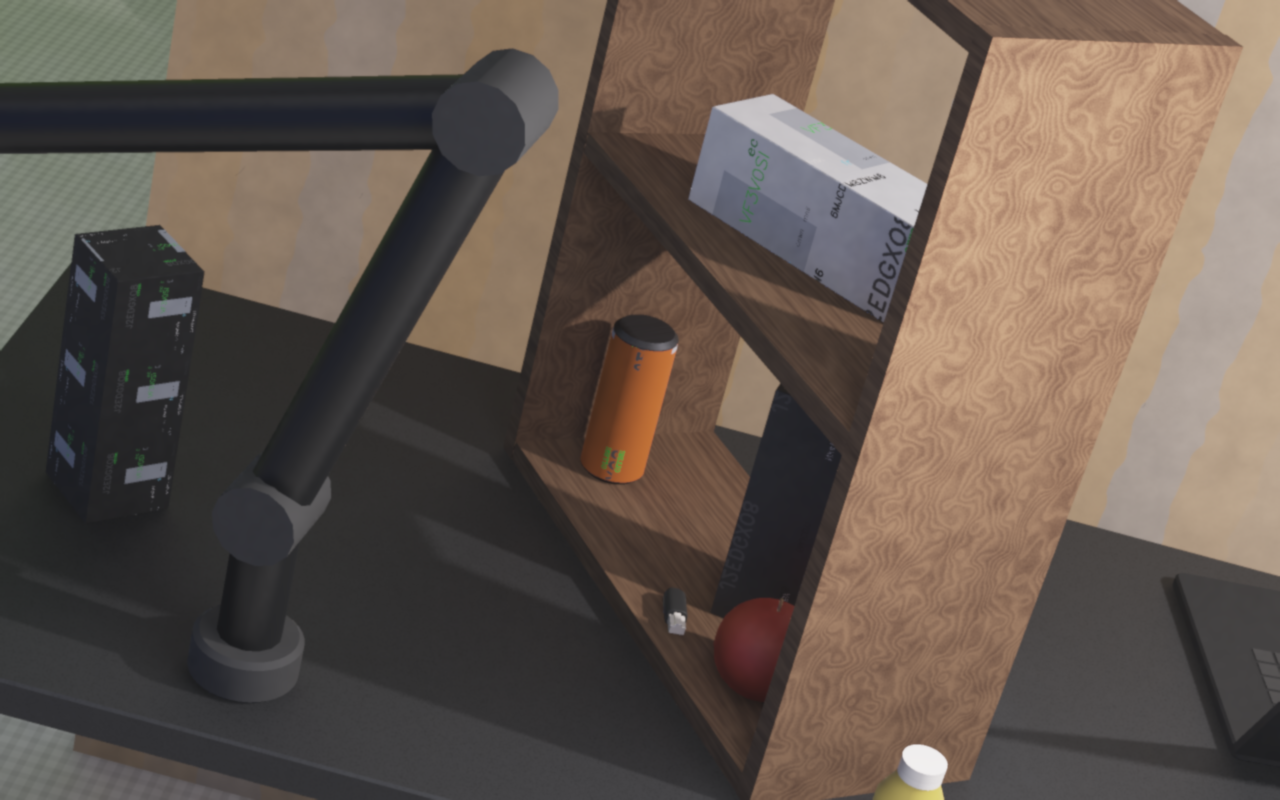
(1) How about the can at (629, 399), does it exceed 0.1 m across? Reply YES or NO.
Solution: NO
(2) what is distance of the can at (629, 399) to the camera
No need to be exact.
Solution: Somewhere near 1.9 m.
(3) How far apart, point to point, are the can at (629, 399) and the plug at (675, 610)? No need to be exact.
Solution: About 0.2 m.
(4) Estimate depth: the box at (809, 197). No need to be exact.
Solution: Approximately 1.7 m.
